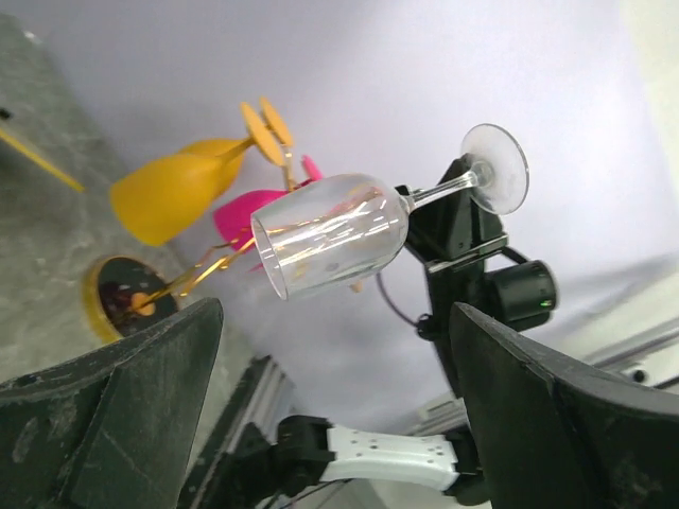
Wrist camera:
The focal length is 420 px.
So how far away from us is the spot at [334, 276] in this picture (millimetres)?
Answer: 252
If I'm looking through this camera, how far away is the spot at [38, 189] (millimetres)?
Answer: 535
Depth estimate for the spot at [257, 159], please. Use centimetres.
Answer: 75.1
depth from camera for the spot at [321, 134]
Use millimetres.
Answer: 733
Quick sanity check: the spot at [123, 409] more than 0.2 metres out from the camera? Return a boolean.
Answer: false
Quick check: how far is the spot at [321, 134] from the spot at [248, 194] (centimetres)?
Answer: 20.2
